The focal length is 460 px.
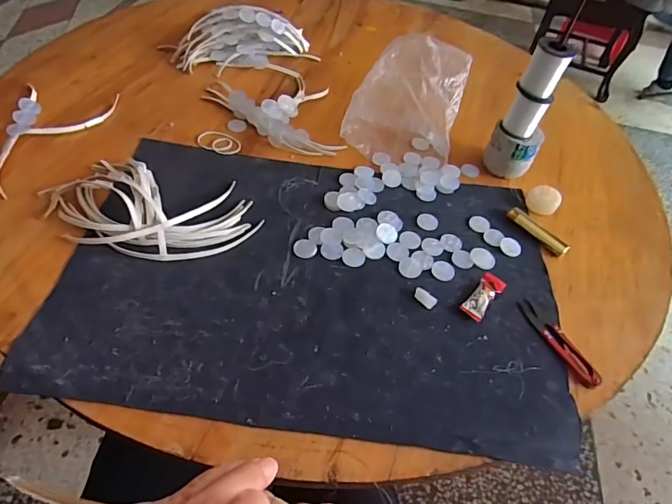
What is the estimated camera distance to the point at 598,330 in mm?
484

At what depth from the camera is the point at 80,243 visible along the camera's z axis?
0.479m

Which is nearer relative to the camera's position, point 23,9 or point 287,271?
point 287,271

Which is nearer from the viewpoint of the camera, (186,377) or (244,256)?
(186,377)

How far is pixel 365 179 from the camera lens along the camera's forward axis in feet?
1.939

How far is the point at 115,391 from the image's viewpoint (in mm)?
391

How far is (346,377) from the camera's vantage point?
415 millimetres

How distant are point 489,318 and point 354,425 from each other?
18.6 cm

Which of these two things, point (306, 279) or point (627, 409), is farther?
point (627, 409)

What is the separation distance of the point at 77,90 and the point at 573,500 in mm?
1259

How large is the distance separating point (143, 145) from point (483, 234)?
0.447 m

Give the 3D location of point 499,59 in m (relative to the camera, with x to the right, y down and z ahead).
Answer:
(0.298, -0.351, 0.835)

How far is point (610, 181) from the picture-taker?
663 mm

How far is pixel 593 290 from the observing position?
1.700 feet

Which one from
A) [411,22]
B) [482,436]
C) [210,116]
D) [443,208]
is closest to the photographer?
[482,436]

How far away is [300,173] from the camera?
0.591 meters

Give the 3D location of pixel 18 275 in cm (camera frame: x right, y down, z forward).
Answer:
(-31.0, 2.3, 44.7)

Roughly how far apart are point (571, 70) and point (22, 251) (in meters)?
2.403

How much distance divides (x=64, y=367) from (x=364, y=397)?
26.2cm

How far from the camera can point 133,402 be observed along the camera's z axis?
38.6 cm

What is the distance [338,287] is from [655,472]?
1.100m

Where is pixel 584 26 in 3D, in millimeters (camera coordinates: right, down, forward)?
(1227, -1115, 2258)

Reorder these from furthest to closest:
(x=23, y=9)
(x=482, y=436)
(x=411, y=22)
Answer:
(x=23, y=9), (x=411, y=22), (x=482, y=436)
